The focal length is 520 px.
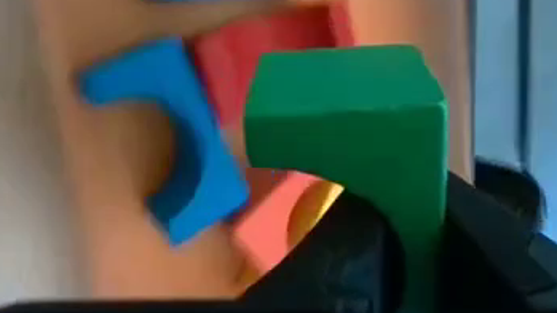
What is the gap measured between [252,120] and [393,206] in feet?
0.085

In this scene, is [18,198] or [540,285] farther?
[18,198]

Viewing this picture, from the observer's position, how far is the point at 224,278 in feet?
0.701

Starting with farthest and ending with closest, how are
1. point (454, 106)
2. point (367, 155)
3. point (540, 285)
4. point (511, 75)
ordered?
point (511, 75), point (454, 106), point (367, 155), point (540, 285)

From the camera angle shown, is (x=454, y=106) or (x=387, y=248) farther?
(x=454, y=106)

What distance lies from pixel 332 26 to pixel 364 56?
0.333 ft

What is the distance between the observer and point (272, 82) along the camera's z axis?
0.090 metres

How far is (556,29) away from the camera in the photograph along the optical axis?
63.47 inches

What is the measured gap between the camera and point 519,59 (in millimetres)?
1546

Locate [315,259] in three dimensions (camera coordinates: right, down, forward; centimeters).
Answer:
(0.5, 1.3, 6.8)

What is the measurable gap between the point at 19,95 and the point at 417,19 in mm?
136

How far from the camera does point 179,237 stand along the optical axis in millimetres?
170

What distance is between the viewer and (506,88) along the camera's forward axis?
154.2cm

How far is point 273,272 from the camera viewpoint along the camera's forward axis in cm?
6.6

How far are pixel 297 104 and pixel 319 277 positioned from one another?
28 millimetres

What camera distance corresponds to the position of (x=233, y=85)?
0.563ft

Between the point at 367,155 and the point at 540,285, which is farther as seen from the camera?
the point at 367,155

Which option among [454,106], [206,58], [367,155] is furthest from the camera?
[454,106]

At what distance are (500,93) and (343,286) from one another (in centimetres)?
163.5

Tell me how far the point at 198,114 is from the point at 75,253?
0.067 meters

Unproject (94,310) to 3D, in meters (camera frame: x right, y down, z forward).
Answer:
(-0.012, 0.010, 0.039)

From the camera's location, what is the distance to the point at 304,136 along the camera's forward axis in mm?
79

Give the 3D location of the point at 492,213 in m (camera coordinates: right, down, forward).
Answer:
(0.033, 0.009, 0.079)
